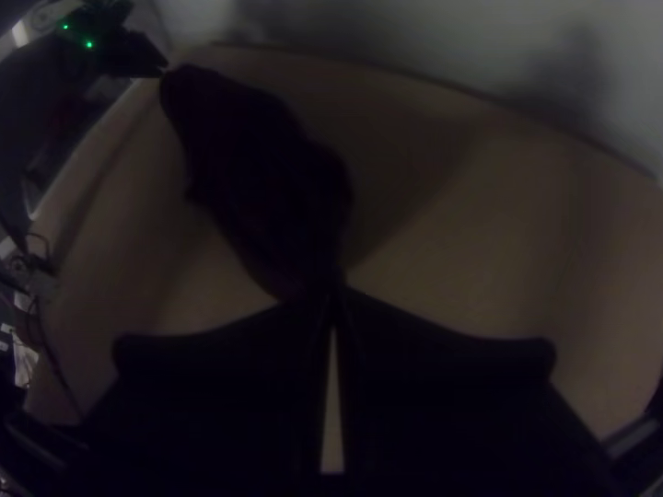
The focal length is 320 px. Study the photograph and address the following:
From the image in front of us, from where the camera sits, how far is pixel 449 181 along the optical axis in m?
0.37

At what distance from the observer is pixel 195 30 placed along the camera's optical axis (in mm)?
793

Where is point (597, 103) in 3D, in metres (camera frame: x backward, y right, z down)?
(-0.356, 0.462, -0.233)

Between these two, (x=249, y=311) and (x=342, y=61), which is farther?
(x=342, y=61)

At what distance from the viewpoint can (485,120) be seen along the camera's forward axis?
0.39 metres

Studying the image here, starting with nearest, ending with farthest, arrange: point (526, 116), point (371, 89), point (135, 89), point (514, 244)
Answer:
1. point (514, 244)
2. point (526, 116)
3. point (371, 89)
4. point (135, 89)

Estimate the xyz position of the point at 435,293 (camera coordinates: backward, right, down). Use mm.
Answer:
(-324, 110, 49)

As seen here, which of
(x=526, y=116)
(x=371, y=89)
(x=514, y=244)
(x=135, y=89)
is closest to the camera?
(x=514, y=244)

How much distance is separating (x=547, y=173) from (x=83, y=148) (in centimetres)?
99.3

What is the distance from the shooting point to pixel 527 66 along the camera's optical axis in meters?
0.40

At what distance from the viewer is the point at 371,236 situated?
36.4 cm

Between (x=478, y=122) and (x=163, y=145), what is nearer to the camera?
(x=478, y=122)

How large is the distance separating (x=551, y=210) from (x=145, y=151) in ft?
2.26

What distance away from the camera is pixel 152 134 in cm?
54.2

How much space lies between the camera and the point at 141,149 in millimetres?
532

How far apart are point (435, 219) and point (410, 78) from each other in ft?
0.86

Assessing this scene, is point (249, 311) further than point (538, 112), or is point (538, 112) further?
point (538, 112)

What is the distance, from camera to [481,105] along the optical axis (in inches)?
15.90

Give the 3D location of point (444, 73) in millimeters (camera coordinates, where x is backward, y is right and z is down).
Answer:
(-521, 222, -338)

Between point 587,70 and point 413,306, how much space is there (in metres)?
0.47

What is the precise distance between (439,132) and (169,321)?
44.9cm

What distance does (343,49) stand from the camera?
0.56 metres

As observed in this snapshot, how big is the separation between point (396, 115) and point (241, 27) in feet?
1.96
